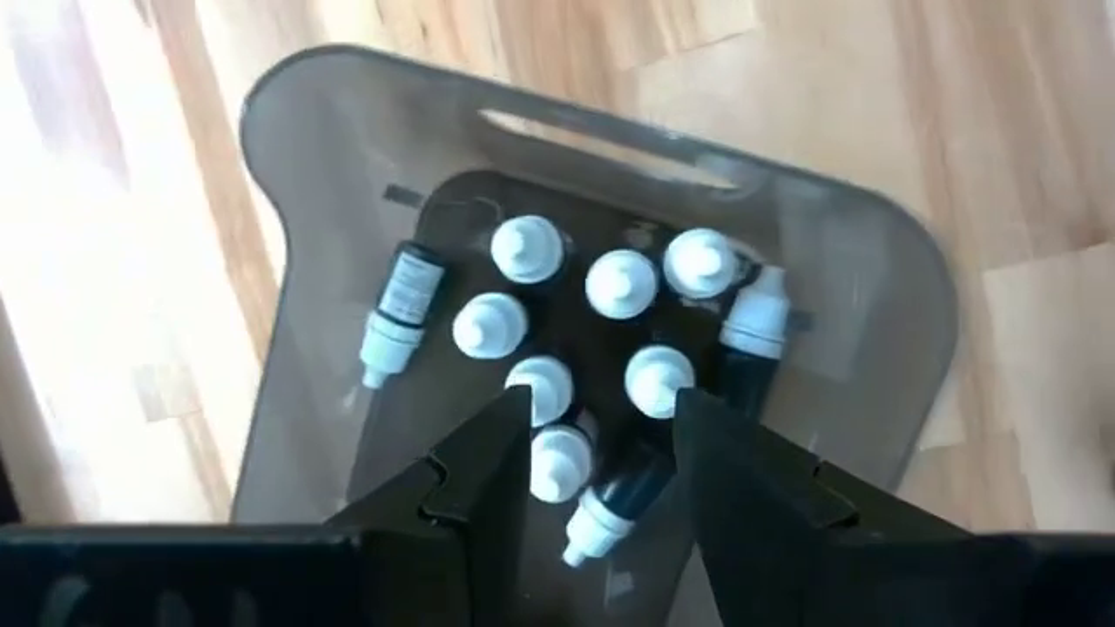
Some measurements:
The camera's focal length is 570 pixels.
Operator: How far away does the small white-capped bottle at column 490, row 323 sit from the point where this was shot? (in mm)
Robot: ~142 millimeters.
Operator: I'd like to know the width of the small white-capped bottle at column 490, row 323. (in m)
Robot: ~0.019 meters.
